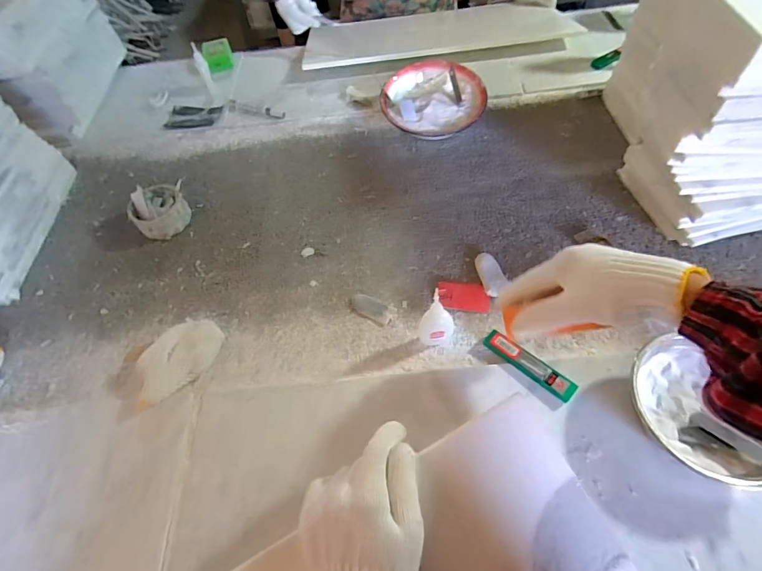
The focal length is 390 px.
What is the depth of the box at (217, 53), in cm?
90.9
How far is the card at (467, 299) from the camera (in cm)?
53.8
